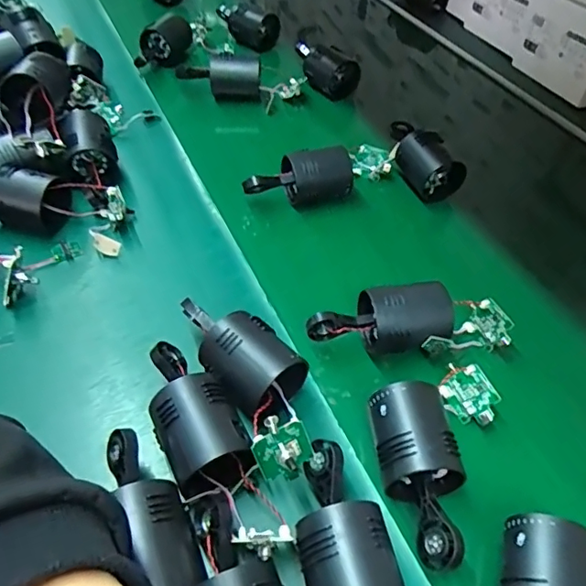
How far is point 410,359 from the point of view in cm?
44.4

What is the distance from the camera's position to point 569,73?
28.34 inches

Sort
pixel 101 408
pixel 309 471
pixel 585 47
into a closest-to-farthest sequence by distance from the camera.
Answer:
pixel 309 471 → pixel 101 408 → pixel 585 47

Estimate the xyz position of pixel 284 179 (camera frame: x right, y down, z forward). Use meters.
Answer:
(-0.009, -0.121, 0.560)

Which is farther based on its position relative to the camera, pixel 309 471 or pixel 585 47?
pixel 585 47

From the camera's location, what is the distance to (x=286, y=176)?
558 mm

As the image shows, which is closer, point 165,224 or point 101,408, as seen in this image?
point 101,408

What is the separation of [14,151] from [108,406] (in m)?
0.279

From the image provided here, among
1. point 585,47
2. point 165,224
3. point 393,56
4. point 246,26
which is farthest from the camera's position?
point 393,56

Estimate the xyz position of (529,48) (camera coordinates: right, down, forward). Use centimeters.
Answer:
(34.5, -35.6, 76.8)

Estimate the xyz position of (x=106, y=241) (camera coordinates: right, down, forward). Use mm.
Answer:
(-172, -48, 485)

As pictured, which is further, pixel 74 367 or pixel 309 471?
pixel 74 367

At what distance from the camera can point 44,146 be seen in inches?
19.63

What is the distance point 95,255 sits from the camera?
1.632ft

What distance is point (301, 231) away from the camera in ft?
2.034

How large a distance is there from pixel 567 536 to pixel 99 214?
464 millimetres

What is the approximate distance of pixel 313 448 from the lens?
1.152ft

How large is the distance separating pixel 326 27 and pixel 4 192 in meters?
1.021

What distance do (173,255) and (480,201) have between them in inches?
24.81

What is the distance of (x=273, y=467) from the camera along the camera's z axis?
33.8 centimetres

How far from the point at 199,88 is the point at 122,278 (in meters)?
0.353

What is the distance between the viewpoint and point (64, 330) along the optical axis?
0.439 meters

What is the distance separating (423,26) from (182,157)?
0.619 meters
